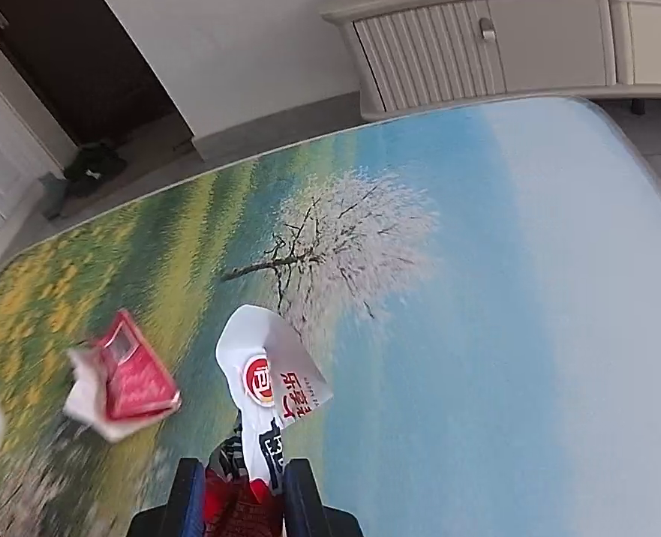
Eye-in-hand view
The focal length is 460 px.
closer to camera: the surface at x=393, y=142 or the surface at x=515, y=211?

The surface at x=515, y=211 is closer to the camera.

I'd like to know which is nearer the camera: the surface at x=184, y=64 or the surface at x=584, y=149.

The surface at x=584, y=149 is in front.

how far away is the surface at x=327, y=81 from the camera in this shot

Approximately 126 cm.

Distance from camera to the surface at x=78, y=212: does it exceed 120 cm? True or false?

True.

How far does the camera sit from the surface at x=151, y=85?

Around 185 cm.

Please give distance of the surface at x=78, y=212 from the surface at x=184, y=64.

About 78 cm apart.

